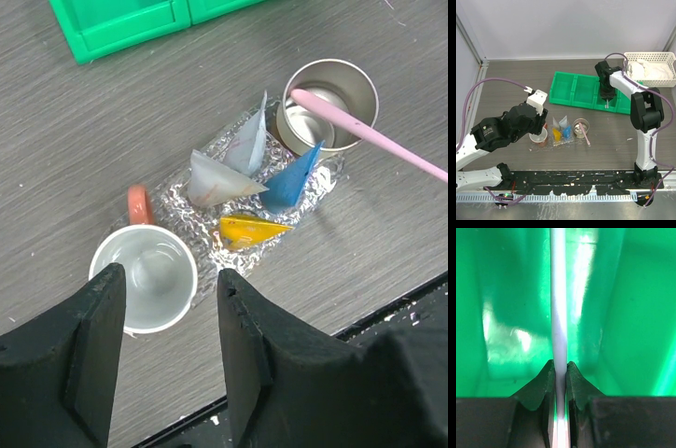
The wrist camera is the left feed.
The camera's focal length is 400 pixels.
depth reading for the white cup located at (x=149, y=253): 38.3 cm
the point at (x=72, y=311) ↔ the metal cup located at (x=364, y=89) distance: 32.8 cm
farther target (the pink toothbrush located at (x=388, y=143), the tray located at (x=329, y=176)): the tray
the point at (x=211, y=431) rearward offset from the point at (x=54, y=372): 33.3 cm
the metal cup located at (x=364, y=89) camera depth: 35.2 cm
